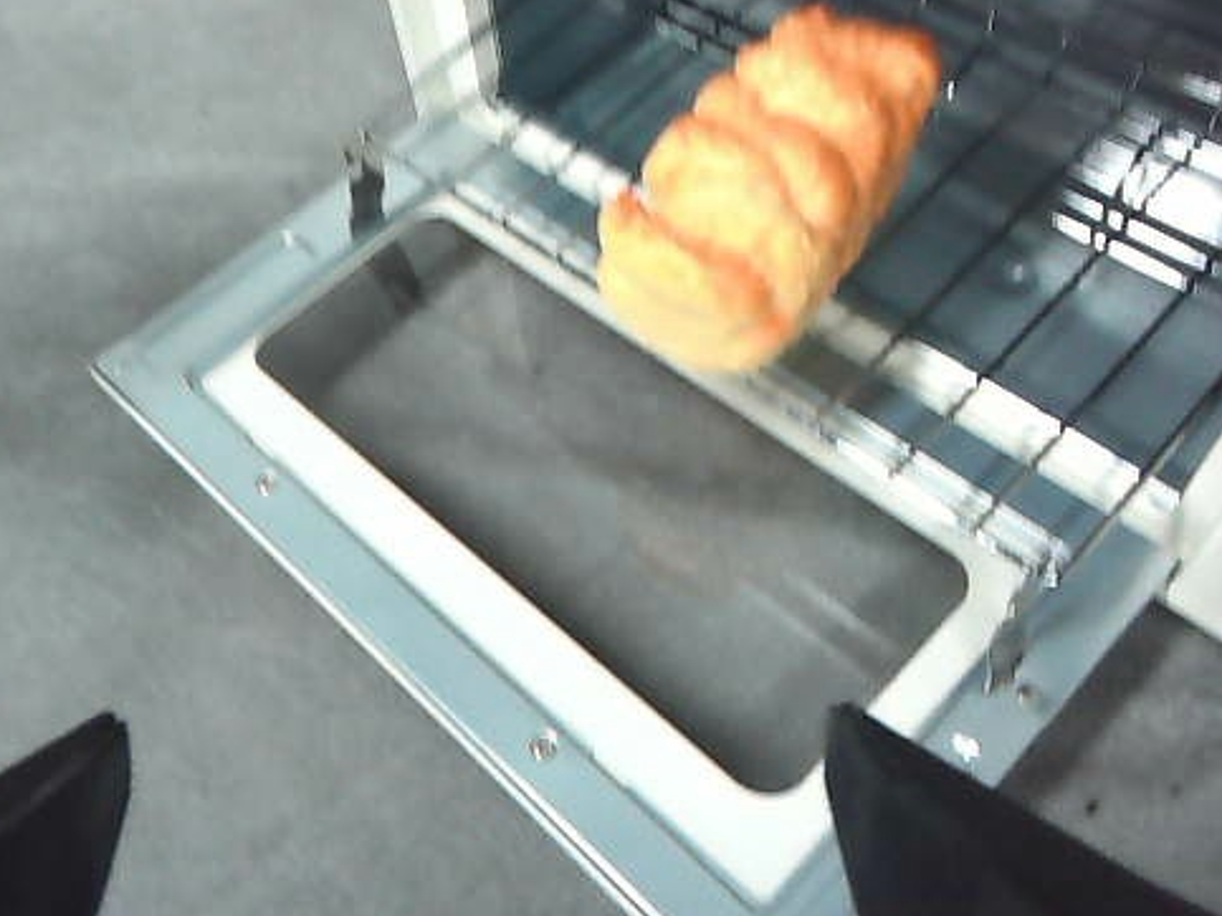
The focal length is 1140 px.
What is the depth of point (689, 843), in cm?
27.8
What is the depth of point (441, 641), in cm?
31.4
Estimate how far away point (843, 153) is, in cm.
28.6
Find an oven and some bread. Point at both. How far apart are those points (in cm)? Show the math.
Oven: at (626, 565), depth ≈ 36.4 cm
Bread: at (767, 185), depth ≈ 27.8 cm
Gap across the image ≈ 10.2 cm
Depth gap = 36.4 - 27.8 = 8.6 cm
Total distance = sqrt(gap across the image^2 + depth gap^2) = sqrt(10.2^2 + 8.6^2) = 13.3 cm
